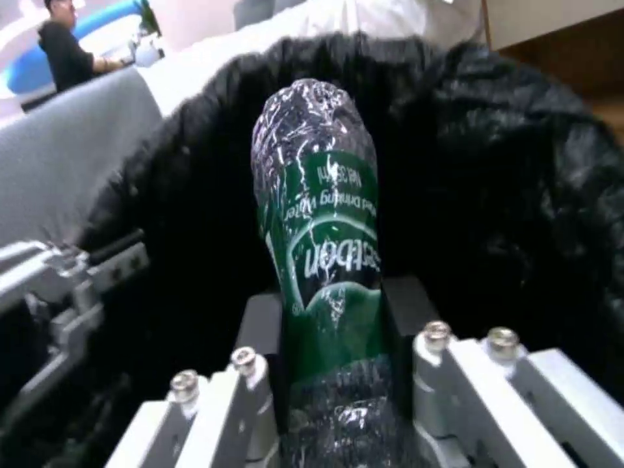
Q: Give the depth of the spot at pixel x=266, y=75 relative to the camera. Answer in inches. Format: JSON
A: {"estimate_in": 6.3}
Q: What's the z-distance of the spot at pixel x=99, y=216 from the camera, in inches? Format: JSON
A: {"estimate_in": 6.7}
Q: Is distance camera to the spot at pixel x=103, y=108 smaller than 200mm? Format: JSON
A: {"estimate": false}
